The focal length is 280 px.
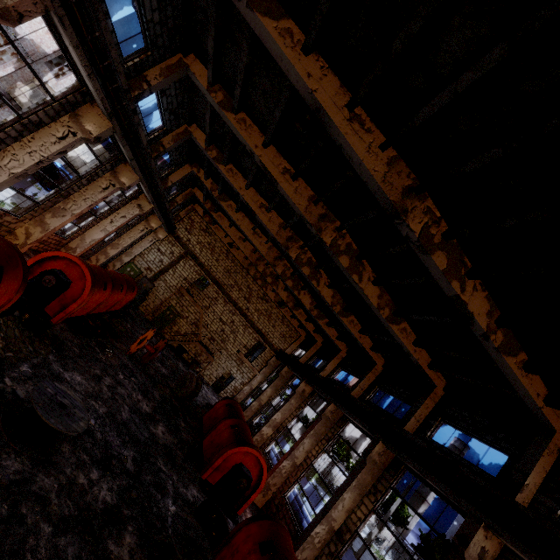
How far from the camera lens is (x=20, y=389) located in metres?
7.14

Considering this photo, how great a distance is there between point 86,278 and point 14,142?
4.94 meters

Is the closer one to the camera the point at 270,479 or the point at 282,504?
the point at 282,504

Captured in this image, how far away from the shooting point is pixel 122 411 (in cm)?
1045

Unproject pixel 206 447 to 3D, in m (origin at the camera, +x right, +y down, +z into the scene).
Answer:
(-3.60, 8.27, 13.81)

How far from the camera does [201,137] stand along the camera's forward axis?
1505cm

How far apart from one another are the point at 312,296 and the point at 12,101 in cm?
3598

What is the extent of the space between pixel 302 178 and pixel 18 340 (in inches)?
437

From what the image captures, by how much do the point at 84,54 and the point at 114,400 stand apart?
10.8 meters

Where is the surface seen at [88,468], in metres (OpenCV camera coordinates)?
(-4.85, 4.79, 7.11)

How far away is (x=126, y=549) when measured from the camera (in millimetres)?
6352

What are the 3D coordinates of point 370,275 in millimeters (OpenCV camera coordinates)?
(3960, -210, 12242)

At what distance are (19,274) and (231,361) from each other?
22.8 metres

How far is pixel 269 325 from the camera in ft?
96.6

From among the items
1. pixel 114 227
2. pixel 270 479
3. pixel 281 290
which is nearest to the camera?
pixel 270 479

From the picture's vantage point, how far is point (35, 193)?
26.8 metres

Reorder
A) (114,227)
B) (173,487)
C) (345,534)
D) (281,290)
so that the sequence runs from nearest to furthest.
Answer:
(173,487)
(345,534)
(114,227)
(281,290)

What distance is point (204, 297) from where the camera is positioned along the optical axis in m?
27.8

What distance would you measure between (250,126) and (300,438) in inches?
630

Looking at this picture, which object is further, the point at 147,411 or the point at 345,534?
the point at 147,411

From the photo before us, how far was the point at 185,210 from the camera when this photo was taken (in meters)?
27.4

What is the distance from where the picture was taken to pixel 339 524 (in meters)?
11.2

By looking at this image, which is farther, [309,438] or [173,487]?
[309,438]
